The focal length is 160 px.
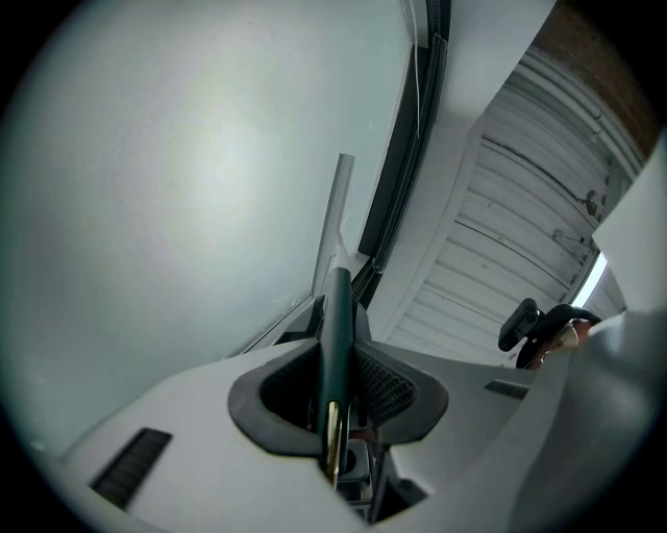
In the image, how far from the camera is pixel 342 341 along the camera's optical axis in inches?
3.67

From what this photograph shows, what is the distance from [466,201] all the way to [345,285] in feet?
5.048

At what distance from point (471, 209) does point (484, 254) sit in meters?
0.427

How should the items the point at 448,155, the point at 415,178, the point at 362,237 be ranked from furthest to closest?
the point at 448,155 → the point at 362,237 → the point at 415,178

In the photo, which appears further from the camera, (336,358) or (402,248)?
(402,248)

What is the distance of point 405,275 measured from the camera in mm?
1288

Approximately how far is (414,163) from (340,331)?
1.541 ft

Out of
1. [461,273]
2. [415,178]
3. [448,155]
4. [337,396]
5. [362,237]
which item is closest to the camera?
[337,396]

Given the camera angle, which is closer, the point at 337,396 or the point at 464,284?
the point at 337,396

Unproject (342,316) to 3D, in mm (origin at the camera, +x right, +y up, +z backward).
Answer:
(3, -36, -103)

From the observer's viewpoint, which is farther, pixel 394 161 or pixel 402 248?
pixel 402 248

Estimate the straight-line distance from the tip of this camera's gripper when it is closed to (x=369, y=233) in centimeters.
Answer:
45.4

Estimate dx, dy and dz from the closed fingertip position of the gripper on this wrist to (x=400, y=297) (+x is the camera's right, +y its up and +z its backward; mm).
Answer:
(575, -254, -1273)

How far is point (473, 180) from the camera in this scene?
975mm

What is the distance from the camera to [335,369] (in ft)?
0.265

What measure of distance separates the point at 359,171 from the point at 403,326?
1788 millimetres

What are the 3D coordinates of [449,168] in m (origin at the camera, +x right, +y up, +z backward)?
(0.780, 0.671, -0.857)

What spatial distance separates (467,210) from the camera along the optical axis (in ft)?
3.556

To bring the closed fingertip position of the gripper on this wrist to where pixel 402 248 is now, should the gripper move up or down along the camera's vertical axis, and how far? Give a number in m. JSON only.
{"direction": "up", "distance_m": 0.182}

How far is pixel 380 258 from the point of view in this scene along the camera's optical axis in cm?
51.0

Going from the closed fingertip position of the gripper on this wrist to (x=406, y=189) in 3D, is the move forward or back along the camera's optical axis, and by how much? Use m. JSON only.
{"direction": "forward", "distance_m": 0.289}

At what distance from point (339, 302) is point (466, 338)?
2.140 m

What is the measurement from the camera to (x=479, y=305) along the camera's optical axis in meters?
1.260

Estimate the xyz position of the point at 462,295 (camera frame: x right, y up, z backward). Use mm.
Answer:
(1243, -311, -1318)

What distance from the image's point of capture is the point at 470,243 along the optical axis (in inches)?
45.45

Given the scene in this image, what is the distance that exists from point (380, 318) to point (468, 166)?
5.016ft

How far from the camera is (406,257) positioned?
1.227m
